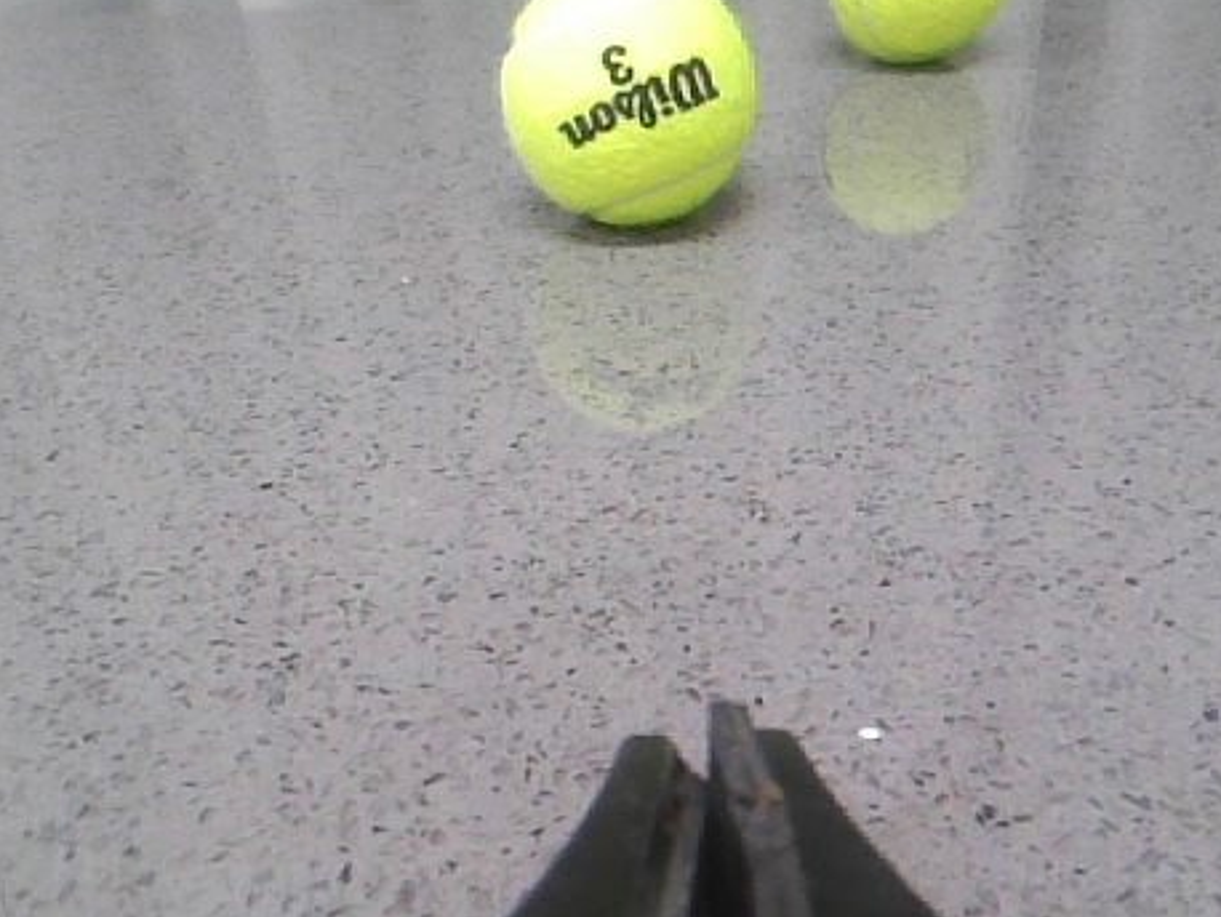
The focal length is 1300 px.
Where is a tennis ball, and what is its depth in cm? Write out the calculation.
Pixel: (630, 75)
Endpoints: (502, 90), (755, 90)
Size in pixels = 755 - 502 = 253 px
Real size: about 6.6 cm
Distance = focal length * real size / size in pixels = 1300 * 6.6 / 253 = 33.9 cm
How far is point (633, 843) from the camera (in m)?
0.094
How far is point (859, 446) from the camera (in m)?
0.264
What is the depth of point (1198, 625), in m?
0.213
